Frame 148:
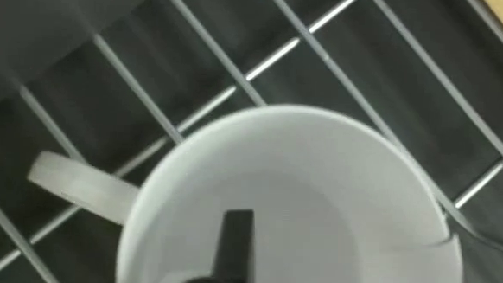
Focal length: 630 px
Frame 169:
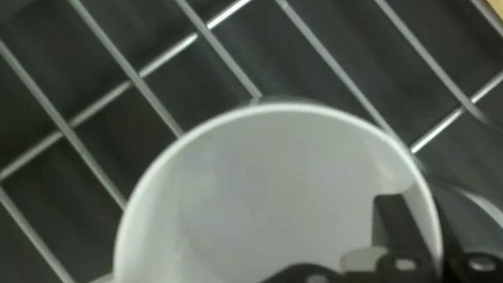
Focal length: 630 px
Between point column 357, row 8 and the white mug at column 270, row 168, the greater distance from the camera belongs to point column 357, row 8.
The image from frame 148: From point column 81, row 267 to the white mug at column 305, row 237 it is 0.083 m.
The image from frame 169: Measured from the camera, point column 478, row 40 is 0.248 m away.
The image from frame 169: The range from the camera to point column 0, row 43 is 0.237 m.
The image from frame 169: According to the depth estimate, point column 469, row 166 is 0.242 m from the camera.
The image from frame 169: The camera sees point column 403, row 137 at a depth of 0.242 m.
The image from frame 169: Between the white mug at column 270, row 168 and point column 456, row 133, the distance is 0.093 m.
